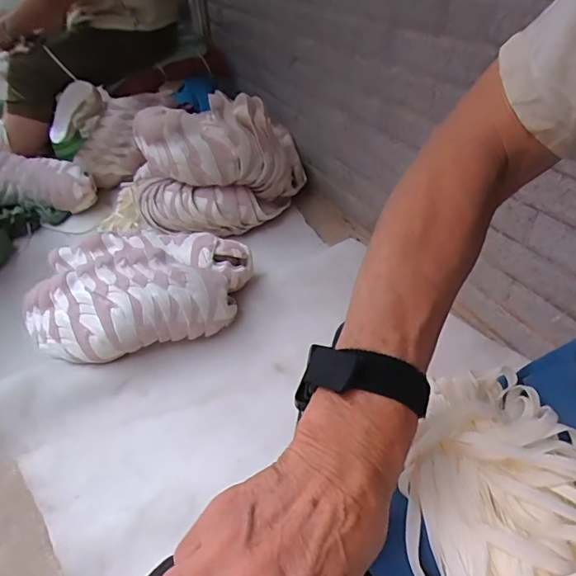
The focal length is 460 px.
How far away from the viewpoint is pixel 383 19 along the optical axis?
77.9cm

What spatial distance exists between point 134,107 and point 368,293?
1.409m

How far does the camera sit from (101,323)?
0.833 m

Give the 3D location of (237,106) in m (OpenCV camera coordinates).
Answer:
(-0.128, -0.456, 1.157)

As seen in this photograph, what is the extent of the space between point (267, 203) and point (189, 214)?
219 millimetres

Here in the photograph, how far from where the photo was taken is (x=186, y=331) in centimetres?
87.6

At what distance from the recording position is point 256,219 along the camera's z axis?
120.1 cm

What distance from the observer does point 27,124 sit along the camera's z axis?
144.9 centimetres

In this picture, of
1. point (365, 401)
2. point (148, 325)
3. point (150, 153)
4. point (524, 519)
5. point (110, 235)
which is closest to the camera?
point (365, 401)

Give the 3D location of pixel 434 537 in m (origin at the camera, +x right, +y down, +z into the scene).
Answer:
(0.085, 0.144, 0.266)

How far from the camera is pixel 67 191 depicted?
1.319 m

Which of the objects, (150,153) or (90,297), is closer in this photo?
(90,297)

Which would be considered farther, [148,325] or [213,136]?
[213,136]

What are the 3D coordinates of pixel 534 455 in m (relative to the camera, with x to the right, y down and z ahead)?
(0.145, 0.099, 0.270)

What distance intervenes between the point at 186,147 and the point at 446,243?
930mm

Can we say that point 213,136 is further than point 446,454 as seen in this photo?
Yes

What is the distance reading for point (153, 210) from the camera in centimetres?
120.8

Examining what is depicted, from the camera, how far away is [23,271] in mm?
1204

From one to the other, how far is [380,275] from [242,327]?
68.6cm

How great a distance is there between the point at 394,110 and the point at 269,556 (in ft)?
2.768

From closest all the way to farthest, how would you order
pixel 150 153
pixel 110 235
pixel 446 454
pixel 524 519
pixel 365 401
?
pixel 365 401, pixel 524 519, pixel 446 454, pixel 110 235, pixel 150 153

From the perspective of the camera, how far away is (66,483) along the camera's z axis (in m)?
0.723

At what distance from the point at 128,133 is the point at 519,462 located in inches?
55.95
